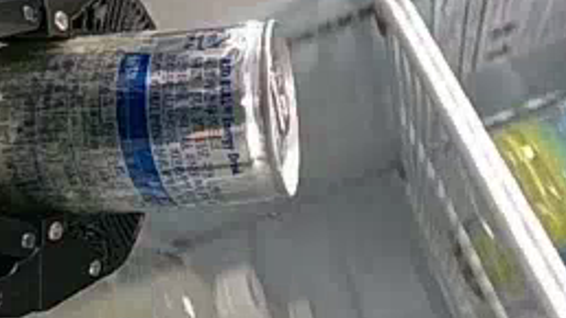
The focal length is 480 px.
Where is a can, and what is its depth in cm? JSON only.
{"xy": [123, 121], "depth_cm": 12.2}
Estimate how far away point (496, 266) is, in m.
0.33
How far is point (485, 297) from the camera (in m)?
0.34
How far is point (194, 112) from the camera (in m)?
0.12
